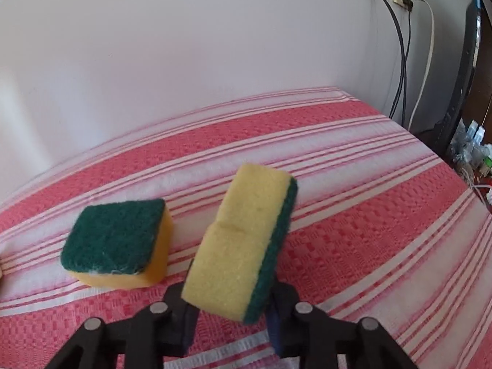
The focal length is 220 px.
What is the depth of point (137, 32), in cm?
18.5
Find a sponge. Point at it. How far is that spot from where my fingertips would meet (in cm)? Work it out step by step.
Where the fingertips would meet: at (230, 271), depth ≈ 12.9 cm
Sponge: at (239, 248), depth ≈ 7.4 cm
Ahead = object depth - fingertip depth = 7.4 - 12.9 = -5.5 cm
Right of the fingertips ≈ 0.3 cm
Down from the fingertips ≈ -2.4 cm
Total distance = sqrt(ahead^2 + right^2 + down^2) = sqrt((-5.5)^2 + 0.3^2 + (-2.4)^2) = 6.0 cm
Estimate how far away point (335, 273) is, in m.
0.121
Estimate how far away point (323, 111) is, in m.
0.258
